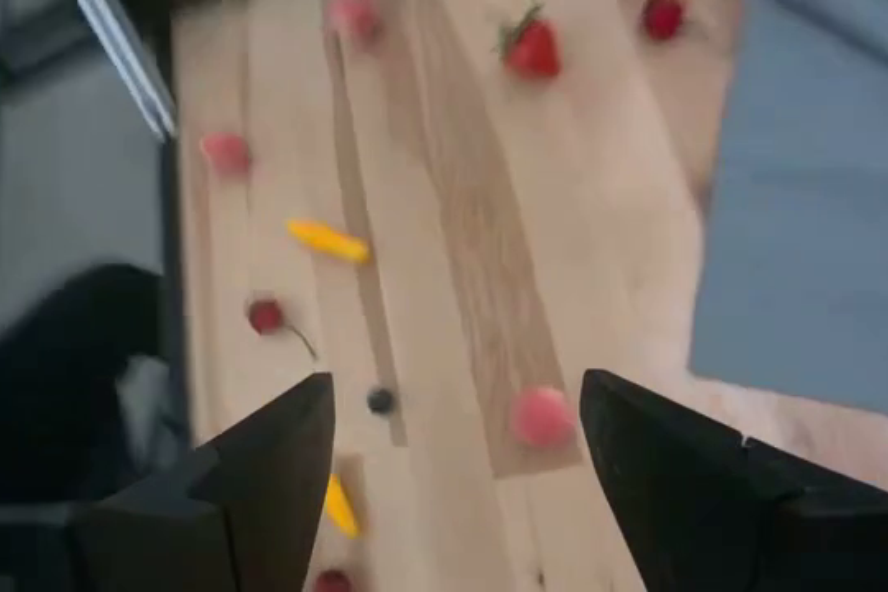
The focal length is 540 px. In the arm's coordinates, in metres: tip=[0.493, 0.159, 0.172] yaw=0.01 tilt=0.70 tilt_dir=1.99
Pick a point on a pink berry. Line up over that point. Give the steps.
Pink berry: at (541, 416)
Going straight down, the gripper lands at: (536, 423)
Error right in the picture ~ 0.002 m
Error up in the picture ~ 0.003 m
Picture right, in the arm's axes = (cos(yaw), sin(yaw)) = (cos(0.01), sin(0.01)) = (1.000, 0.010)
Picture up, in the arm's axes = (-sin(yaw), cos(yaw)) = (-0.010, 1.000)
Move = error right * picture right + error up * picture up = 0.002 * (1.000, 0.010) + 0.003 * (-0.010, 1.000) = (0.002, 0.003) m
New position = tip + move = (0.493, 0.159) + (0.002, 0.003) = (0.495, 0.162) m
Distance to move = sqrt(0.002**2 + 0.003**2) = 0.004 m
Lined up to begin with (within 0.02 m)? 0.004 < 0.02, so yes
